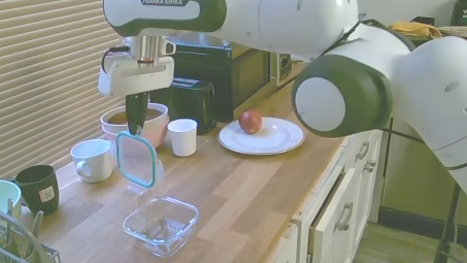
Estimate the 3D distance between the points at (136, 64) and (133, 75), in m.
0.024
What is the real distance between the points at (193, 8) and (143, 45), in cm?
24.2
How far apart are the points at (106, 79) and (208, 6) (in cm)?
30.0
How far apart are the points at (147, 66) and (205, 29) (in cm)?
29.9
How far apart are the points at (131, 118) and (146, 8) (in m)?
0.310
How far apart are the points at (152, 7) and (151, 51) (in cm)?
19.0
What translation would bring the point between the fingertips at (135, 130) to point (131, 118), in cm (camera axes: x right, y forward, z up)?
-0.5, -2.1, 2.7
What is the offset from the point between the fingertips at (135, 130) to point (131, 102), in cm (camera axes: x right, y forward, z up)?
-0.1, -4.2, 5.9
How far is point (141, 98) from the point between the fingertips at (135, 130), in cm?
7.8
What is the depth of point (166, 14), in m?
0.622
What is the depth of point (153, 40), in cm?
81.5
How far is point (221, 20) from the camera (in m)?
0.579
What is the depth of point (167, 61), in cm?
90.9
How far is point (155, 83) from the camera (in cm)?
89.7
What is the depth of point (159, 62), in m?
0.888
